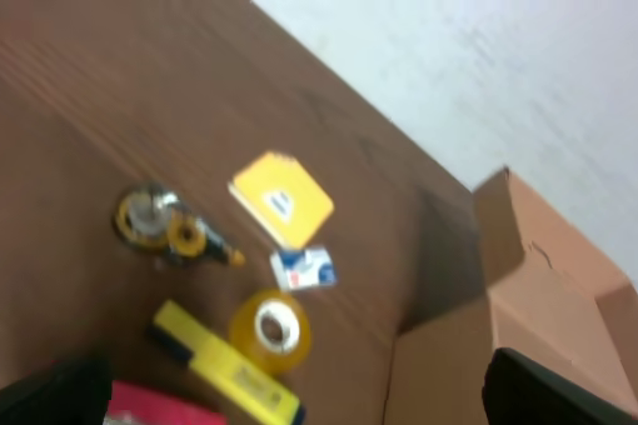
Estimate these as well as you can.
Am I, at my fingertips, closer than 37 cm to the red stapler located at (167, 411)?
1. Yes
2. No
1

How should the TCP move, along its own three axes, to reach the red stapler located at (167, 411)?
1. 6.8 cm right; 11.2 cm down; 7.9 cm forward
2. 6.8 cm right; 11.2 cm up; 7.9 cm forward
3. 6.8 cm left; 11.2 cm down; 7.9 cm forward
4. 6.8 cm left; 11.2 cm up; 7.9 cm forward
3

